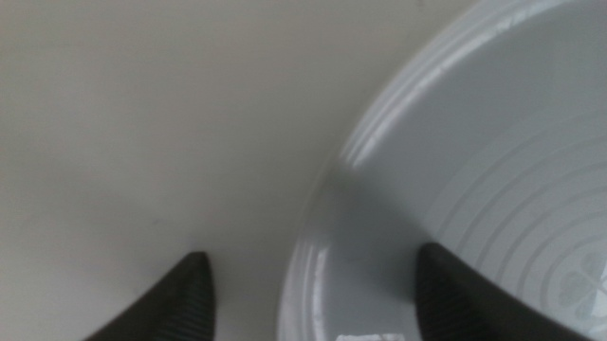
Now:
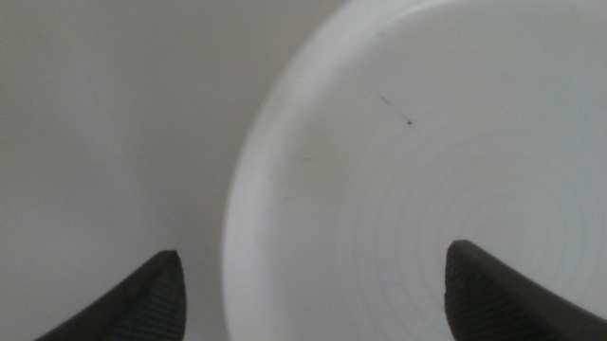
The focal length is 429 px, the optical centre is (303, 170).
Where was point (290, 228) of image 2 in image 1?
out of view
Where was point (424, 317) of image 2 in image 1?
out of view
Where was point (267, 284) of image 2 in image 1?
out of view
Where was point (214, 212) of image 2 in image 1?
out of view
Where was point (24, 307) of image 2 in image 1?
out of view
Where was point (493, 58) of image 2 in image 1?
out of view
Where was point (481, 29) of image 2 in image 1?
out of view
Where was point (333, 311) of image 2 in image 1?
out of view
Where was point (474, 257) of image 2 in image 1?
on the gripper
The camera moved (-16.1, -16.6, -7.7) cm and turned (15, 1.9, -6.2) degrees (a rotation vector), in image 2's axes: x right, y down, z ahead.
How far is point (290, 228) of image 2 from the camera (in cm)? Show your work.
Same point in image 1: out of view, so can't triangulate
Depth ≈ 15.0 cm
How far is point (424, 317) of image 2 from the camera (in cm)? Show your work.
Same point in image 1: out of view, so can't triangulate
Depth ≈ 15.7 cm
